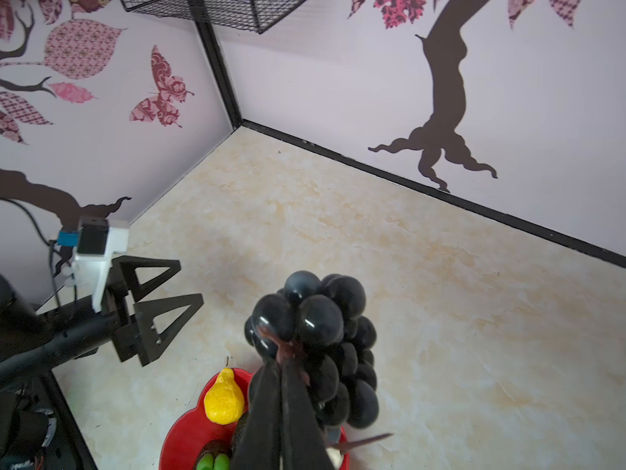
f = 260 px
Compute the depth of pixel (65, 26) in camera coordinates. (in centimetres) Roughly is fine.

42 cm

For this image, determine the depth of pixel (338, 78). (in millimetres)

565 mm

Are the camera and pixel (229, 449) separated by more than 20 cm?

Yes

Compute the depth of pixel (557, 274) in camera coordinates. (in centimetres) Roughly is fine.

48 cm

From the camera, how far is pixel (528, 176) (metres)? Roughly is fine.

0.51 m

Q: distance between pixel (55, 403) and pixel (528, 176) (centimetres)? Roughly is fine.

91 cm

